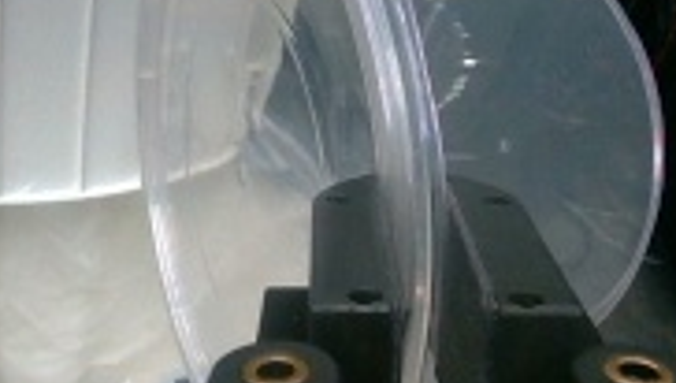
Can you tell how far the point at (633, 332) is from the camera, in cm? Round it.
It's 170 centimetres away.
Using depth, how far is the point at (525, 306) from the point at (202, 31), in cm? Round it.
I get 14 centimetres.
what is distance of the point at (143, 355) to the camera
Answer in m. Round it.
0.44 metres from the camera.
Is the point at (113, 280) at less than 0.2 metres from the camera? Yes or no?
No
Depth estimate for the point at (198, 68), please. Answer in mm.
Somewhere near 199 millimetres.
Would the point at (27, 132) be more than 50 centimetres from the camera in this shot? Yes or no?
No
